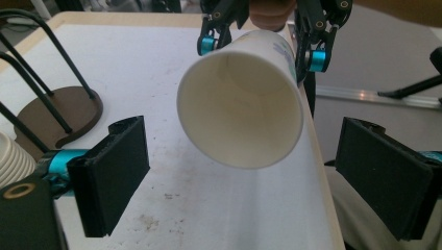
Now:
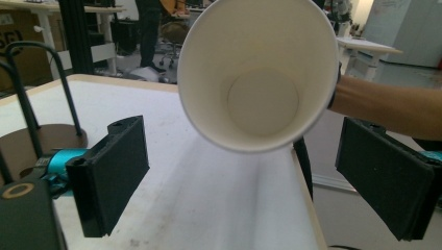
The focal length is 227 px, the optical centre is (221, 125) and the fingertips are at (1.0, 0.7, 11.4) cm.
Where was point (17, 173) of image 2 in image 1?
[52, 145]
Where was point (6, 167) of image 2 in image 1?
[40, 141]
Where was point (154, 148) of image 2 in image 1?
[165, 100]
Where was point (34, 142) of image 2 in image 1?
[53, 113]
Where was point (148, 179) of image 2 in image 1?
[167, 136]
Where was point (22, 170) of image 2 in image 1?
[56, 142]
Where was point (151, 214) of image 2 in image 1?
[176, 169]
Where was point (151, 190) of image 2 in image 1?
[172, 147]
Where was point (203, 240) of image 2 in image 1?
[224, 188]
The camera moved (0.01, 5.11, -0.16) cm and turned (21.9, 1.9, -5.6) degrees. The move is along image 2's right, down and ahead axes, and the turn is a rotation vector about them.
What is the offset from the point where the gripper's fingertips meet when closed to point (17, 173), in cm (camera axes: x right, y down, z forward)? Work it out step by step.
In image 1: (52, 145)
Lens distortion: small
Corrected for the turn = (52, 145) rotated by (-21.9, -1.9, 5.6) degrees = (16, 222)
Parallax in y = 222 - 173 = 49 px
Pixels from centre = 222 - 125 = 97 px
Depth = (focal length * move down - pixels from centre * move ahead) / parallax = (227 * 5.11 - 97 * (-0.16)) / 49 = (1159.97 - (-15.52)) / 49 = 1175.49 / 49 = 24.0 cm
Right of the camera ≈ -21.8 cm
Down from the camera ≈ 5.2 cm
From the fingertips = (right, down, depth) - fingertips = (-21.8, 5.2, 24.0) - (1.0, 0.7, 11.4) = (-22.8, 4.5, 12.6) cm
Between the fingers? no
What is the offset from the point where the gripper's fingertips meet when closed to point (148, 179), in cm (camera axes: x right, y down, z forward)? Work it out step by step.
In image 1: (167, 136)
Lens distortion: small
Corrected for the turn = (167, 136) rotated by (-21.9, -1.9, 5.6) degrees = (148, 223)
Parallax in y = 223 - 179 = 44 px
Pixels from centre = 223 - 125 = 98 px
Depth = (focal length * move down - pixels from centre * move ahead) / parallax = (227 * 5.11 - 98 * (-0.16)) / 44 = (1159.97 - (-15.68)) / 44 = 1175.65 / 44 = 26.7 cm
Right of the camera = (x - centre x) * depth / focal length = (148 - 221) * 26.7 / 227 = -8.6 cm
Down from the camera = (y - centre y) * depth / focal length = (179 - 125) * 26.7 / 227 = 6.4 cm
From the fingertips = (right, down, depth) - fingertips = (-8.6, 6.4, 26.7) - (1.0, 0.7, 11.4) = (-9.6, 5.7, 15.3) cm
Between the fingers? no
